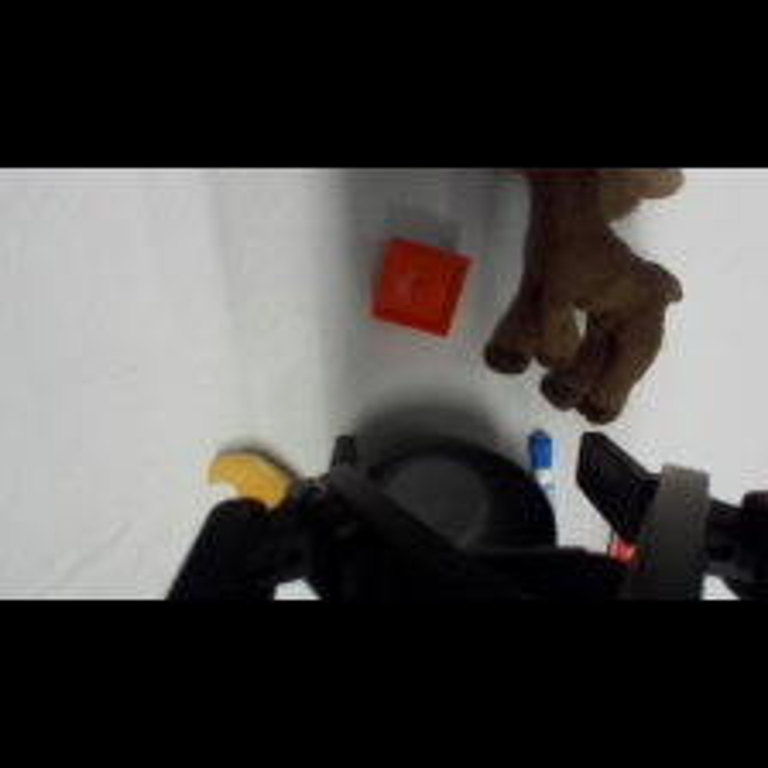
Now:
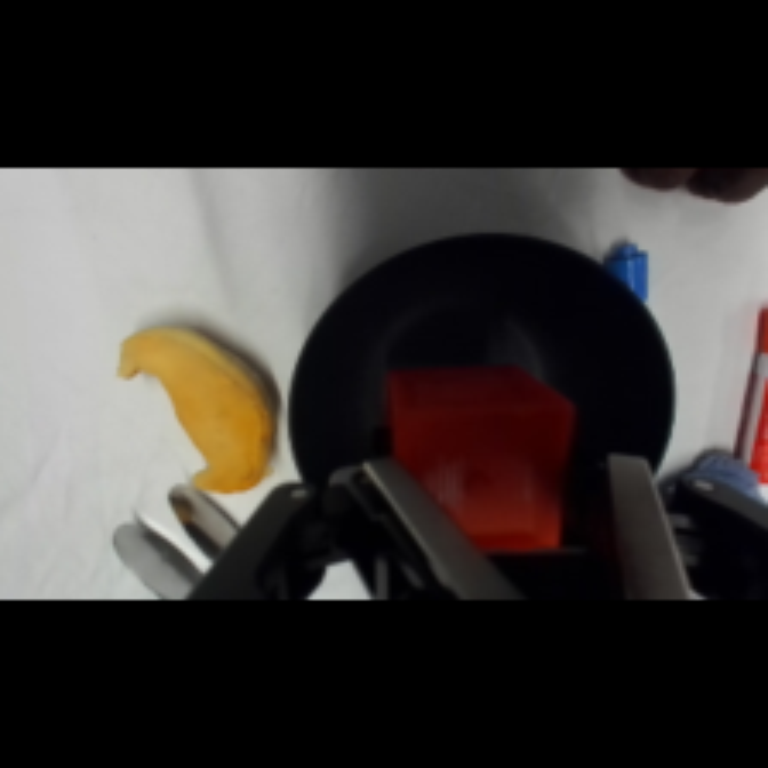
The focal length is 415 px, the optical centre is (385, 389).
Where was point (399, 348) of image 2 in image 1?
[395, 478]
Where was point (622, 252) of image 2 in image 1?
[537, 437]
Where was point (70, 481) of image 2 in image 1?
[142, 545]
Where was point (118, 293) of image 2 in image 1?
[211, 423]
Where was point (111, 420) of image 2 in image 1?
[185, 504]
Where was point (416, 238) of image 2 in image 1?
[414, 413]
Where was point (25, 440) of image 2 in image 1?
[116, 513]
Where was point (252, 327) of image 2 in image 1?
[298, 454]
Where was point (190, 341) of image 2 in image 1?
[261, 465]
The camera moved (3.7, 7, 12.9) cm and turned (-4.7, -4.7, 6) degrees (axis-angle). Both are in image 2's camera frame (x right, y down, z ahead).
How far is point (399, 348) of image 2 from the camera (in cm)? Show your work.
In image 1: (395, 478)
Lens distortion: small
Corrected for the turn = (395, 478) rotated by (4.7, 4.7, -6) degrees = (436, 440)
Shift in y = 440 − 348 = 92 px
Pixels from centre = 440 − 389 = 51 px
Depth = (focal length × move down − pixels from centre × move ahead) ÷ shift = (415 × 7 − 51 × 12.9) ÷ 92 = (2905 − 657.9) ÷ 92 = 2247.1 ÷ 92 = 24.4 cm
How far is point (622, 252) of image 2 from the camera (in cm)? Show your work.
In image 1: (537, 437)
Lens distortion: small
Corrected for the turn = (537, 437) rotated by (4.7, 4.7, -6) degrees = (579, 385)
Shift in y = 385 − 252 = 133 px
Pixels from centre = 385 − 389 = -4 px
Depth = (focal length × move down − pixels from centre × move ahead) ÷ shift = (415 × 7 − (-4) × 12.9) ÷ 133 = (2905 − (-51.6)) ÷ 133 = 2956.6 ÷ 133 = 22.2 cm
